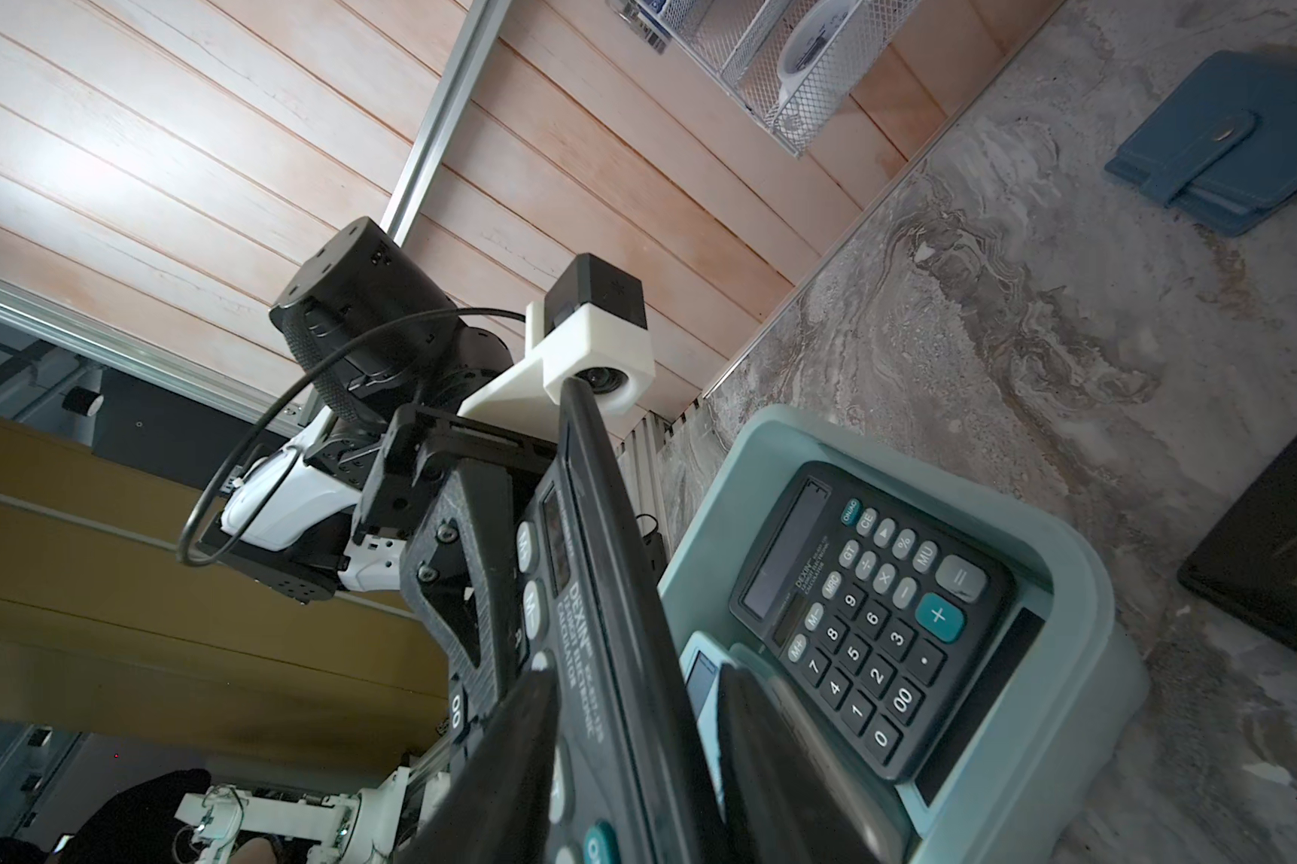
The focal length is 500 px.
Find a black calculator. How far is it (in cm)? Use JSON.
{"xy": [872, 595], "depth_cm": 28.3}
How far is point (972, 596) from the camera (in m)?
0.242
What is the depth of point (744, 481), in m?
0.354
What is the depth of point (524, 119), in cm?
55.1
